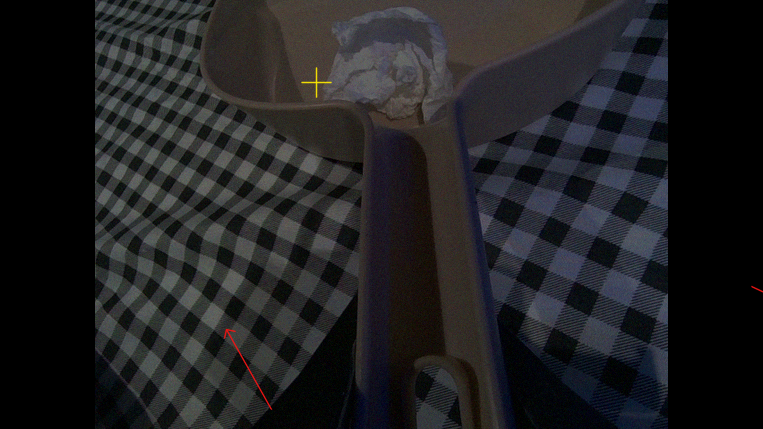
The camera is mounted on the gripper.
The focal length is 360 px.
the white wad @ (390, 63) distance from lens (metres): 0.163
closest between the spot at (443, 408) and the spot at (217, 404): spot at (443, 408)
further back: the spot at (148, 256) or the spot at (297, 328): spot at (148, 256)
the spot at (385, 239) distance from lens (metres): 0.097
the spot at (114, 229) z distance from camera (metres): 0.231
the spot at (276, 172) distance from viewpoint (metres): 0.207
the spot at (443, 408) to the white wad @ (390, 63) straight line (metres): 0.150
